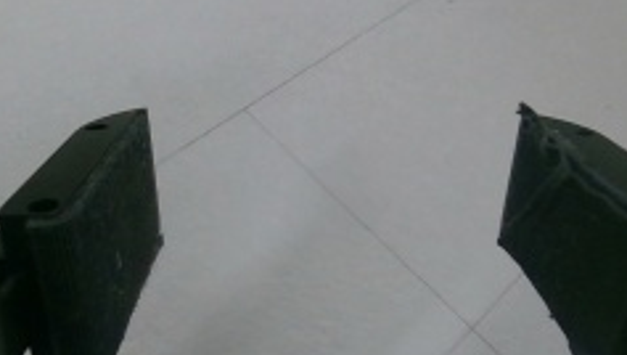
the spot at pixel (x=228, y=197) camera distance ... 6.5 inches.
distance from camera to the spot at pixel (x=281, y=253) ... 6.2 inches.
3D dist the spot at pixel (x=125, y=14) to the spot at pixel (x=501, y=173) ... 5.3 inches.
